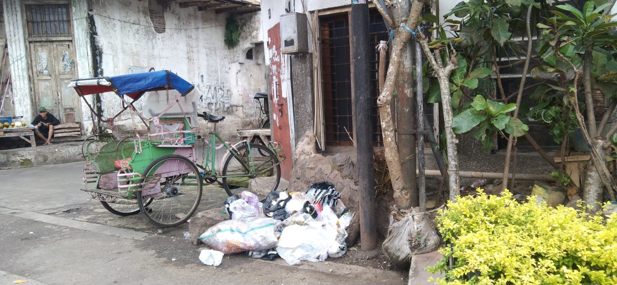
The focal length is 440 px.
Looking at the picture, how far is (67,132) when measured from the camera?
12.5 metres

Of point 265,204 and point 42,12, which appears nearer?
point 265,204

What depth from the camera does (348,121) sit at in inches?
269

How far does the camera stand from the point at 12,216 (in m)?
6.21

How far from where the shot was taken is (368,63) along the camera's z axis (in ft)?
13.3

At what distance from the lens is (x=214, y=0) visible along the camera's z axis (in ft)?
48.9

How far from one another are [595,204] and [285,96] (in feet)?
14.9

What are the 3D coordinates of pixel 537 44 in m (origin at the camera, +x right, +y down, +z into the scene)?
(2.16, -0.92, 4.19)

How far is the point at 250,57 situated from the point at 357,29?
13271 millimetres

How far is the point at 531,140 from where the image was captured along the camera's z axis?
4344 millimetres

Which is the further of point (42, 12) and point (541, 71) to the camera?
point (42, 12)

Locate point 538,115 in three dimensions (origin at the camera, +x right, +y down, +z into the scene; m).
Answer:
(2.15, -0.25, 4.16)

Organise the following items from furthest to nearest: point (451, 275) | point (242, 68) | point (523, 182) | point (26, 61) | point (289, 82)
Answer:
1. point (242, 68)
2. point (26, 61)
3. point (289, 82)
4. point (523, 182)
5. point (451, 275)

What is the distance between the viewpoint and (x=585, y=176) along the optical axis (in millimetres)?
4078

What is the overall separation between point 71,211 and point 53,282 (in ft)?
9.31

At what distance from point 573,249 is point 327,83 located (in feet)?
16.8

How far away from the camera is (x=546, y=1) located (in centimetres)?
412

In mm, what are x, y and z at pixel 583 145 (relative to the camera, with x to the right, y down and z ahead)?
(2670, 24, 4316)

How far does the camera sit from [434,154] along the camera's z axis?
4.58 metres

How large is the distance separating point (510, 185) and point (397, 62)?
6.87 feet

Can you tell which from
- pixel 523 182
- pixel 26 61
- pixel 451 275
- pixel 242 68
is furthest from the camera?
pixel 242 68

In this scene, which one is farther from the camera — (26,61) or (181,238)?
(26,61)

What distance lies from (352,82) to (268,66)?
340cm
